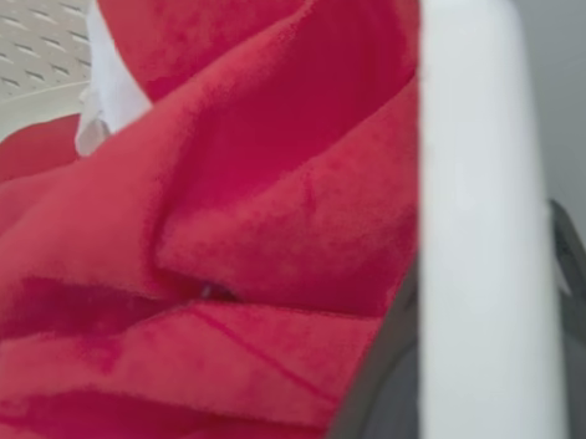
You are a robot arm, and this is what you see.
For the surface at [137, 20] and the surface at [549, 29], whose distance to the camera is larger? The surface at [549, 29]
What's the 3D distance the surface at [62, 78] to the surface at [137, 20]? I need it in inches. 5.1 in
What's the depth to the surface at [62, 78]? I need it in inches. 11.1 in
How far does the surface at [554, 16] lie from the point of view of this shot? I need it in inches. 10.1 in
